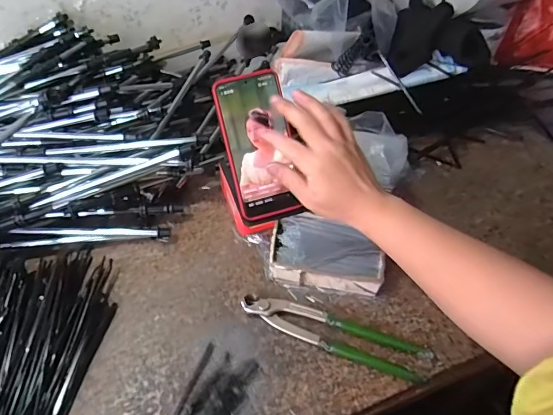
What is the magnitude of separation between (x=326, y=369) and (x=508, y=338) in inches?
6.82

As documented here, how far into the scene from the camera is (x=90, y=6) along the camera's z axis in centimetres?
64.1

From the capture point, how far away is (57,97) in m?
0.503

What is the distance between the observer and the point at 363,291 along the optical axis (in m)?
0.491

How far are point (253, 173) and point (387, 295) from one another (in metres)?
0.209

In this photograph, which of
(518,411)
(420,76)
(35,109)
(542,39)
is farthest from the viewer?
(542,39)

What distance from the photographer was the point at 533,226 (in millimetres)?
568

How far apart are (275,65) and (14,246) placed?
0.495 meters

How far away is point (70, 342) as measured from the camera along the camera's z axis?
0.436 metres

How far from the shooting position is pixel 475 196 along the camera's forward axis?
59.5cm

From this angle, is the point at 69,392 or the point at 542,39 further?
the point at 542,39

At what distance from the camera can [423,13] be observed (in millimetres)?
656

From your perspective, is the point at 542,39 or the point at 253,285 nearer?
the point at 253,285

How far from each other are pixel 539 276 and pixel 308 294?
22.8 centimetres

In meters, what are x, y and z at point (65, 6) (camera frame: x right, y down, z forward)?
(-0.345, -0.328, 0.622)

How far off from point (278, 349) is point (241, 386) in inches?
2.20

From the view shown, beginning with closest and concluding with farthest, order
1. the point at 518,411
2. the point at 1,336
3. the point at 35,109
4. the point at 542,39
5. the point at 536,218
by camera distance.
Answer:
1. the point at 518,411
2. the point at 1,336
3. the point at 35,109
4. the point at 536,218
5. the point at 542,39

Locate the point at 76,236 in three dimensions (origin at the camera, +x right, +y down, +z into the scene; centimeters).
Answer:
(-26.7, 3.8, 51.9)

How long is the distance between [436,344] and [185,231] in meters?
0.324

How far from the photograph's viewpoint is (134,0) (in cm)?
67.0

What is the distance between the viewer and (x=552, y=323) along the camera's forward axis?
0.331 m

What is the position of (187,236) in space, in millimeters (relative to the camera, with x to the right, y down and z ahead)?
(-123, 39, 547)
